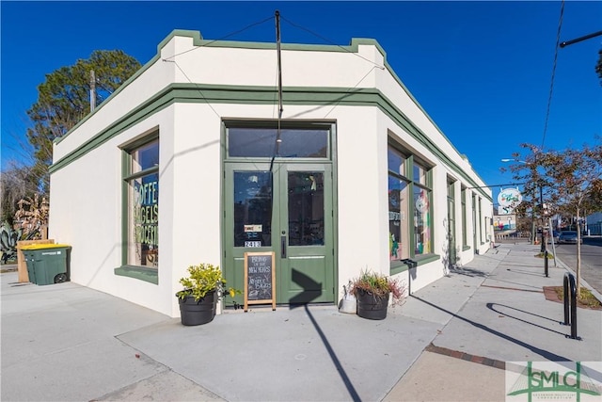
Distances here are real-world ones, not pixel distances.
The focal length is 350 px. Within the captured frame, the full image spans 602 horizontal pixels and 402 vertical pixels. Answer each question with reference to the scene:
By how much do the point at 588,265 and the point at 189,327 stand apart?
16121mm

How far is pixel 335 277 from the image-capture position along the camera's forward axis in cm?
599

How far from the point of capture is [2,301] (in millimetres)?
7078

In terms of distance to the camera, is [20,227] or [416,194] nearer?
[416,194]

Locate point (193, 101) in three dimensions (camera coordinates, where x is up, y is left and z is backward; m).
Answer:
(1.66, 1.79, -5.84)

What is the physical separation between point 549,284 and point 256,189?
26.0 ft

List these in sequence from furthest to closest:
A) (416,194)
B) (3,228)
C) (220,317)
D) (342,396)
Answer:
1. (3,228)
2. (416,194)
3. (220,317)
4. (342,396)

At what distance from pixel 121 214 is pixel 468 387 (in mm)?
6885

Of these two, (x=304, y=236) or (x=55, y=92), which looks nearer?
(x=304, y=236)

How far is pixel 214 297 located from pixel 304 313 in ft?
4.67

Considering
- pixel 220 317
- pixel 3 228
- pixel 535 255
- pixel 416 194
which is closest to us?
pixel 220 317

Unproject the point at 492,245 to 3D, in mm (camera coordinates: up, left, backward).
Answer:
(-3311, -14334, -26297)

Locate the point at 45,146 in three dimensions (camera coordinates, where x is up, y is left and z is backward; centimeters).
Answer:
(322, 1508, -2073)

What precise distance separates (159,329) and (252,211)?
89.4 inches

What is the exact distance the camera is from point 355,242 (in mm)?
5961

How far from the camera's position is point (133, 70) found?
21.2 meters

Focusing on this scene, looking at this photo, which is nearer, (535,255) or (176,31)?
(176,31)

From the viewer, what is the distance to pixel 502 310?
6.10m

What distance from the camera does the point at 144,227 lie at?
7148mm

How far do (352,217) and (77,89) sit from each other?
2126 centimetres

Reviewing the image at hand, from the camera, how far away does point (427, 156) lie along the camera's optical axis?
9438 mm

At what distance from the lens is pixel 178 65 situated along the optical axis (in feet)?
19.3

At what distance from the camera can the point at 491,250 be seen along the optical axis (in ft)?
74.7
